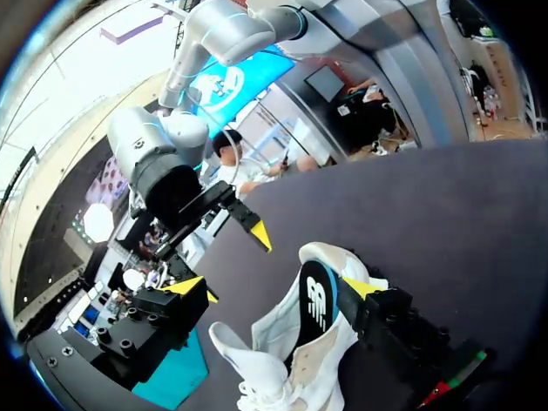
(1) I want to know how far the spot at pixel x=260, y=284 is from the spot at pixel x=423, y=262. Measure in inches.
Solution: 13.2 inches.
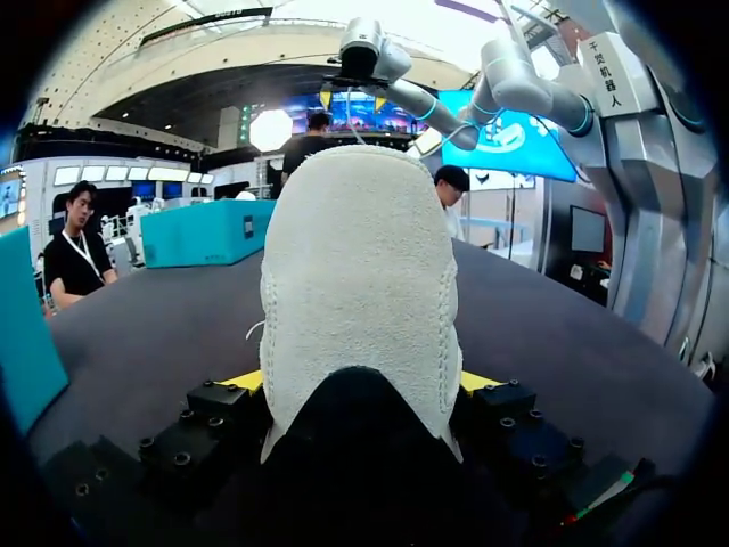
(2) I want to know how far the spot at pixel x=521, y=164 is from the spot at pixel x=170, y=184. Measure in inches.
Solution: 261.9 inches.
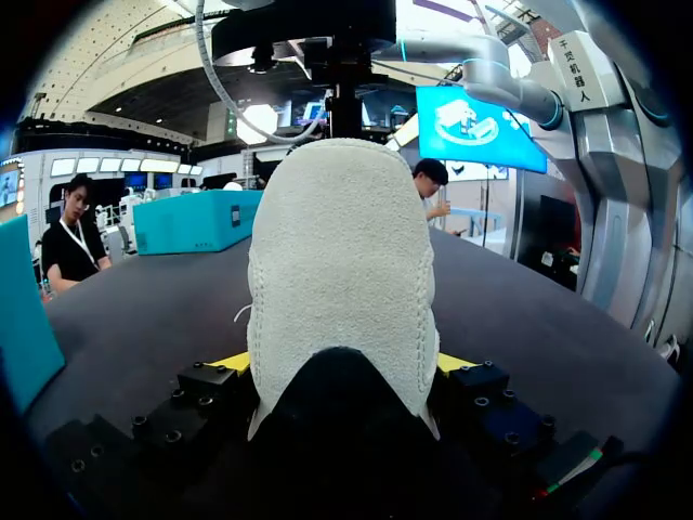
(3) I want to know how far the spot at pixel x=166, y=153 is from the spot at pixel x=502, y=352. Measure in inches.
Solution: 280.4 inches.
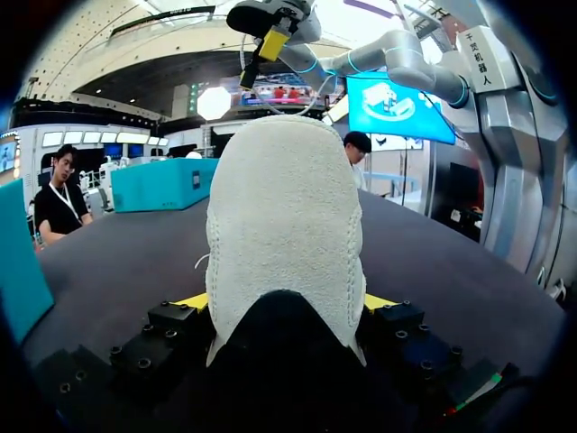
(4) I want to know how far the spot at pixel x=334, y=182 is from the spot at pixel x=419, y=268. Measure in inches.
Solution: 7.7 inches.
